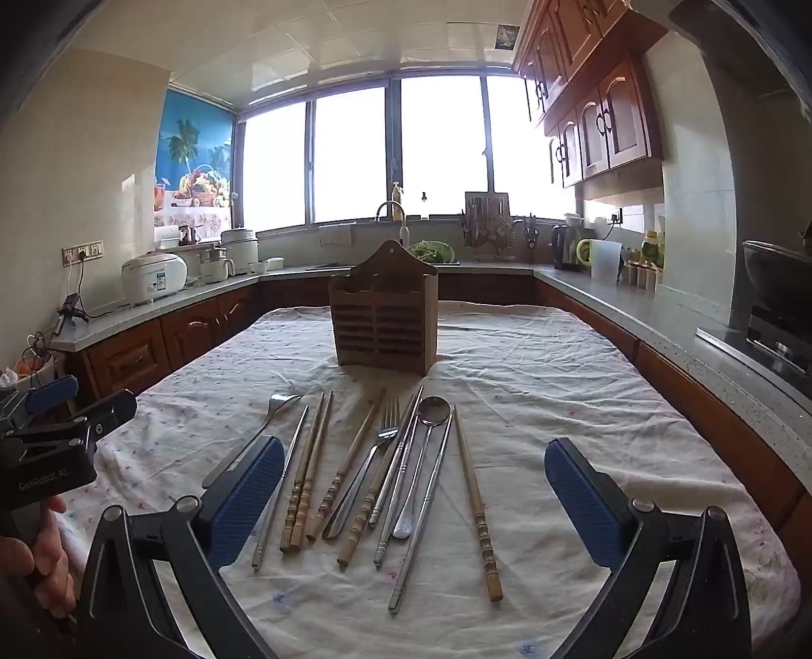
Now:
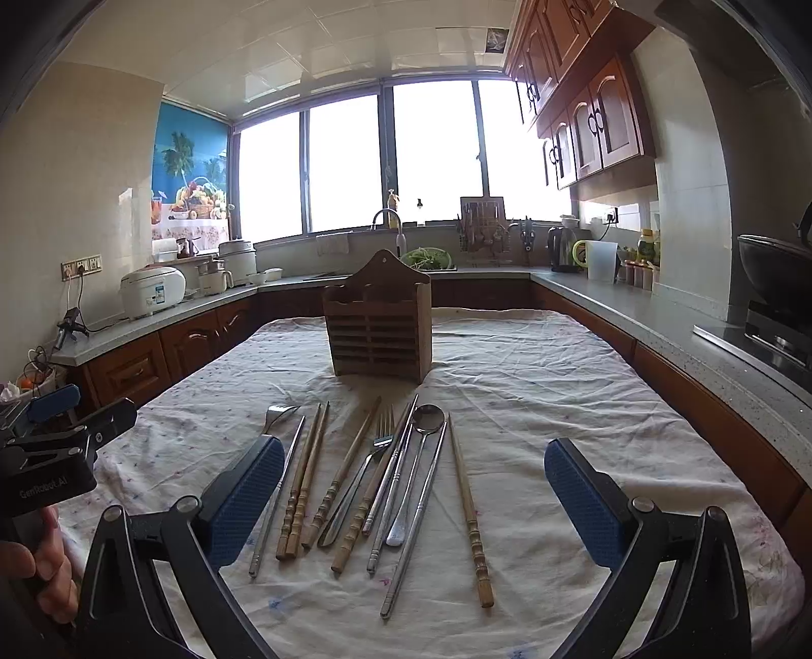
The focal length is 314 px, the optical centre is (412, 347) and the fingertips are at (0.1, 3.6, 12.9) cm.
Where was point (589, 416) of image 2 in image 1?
[594, 413]
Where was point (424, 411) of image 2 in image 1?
[429, 403]
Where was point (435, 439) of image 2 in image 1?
[441, 431]
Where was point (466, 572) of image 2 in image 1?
[474, 565]
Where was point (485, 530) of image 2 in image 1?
[493, 524]
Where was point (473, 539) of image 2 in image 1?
[481, 532]
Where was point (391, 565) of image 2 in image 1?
[398, 558]
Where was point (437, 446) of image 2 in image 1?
[443, 438]
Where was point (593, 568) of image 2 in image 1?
[595, 565]
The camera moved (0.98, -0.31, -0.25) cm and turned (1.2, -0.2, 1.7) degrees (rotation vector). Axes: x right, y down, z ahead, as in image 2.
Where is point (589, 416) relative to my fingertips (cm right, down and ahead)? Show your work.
Match in image 1: (594, 413)
Lens distortion: too large to triangulate
Depth ≈ 30.6 cm
Right of the camera ≈ 20.0 cm
Down from the camera ≈ 7.8 cm
Offset = (right, down, depth) - fingertips = (20.0, 7.8, 30.6) - (0.1, 3.6, 12.9) = (19.9, 4.2, 17.7) cm
Is that point where the fingertips would close? no
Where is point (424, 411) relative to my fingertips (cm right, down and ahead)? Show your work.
Match in image 1: (429, 403)
Lens distortion: small
With the camera's turn undone = (429, 403) rotated by (-1.2, 0.2, -1.7) degrees = (432, 409)
Parallax in x = 432 - 424 = 8 px, too small to triangulate
Depth ≈ 33.4 cm
Right of the camera = (x - centre x) * depth / focal length = (424 - 412) * 33.4 / 314 = 1.3 cm
Down from the camera = (y - centre y) * depth / focal length = (411 - 347) * 33.4 / 314 = 6.8 cm
Offset = (right, down, depth) - fingertips = (1.3, 6.8, 33.4) - (0.1, 3.6, 12.9) = (1.2, 3.2, 20.5) cm
Is that point where the fingertips would close? no
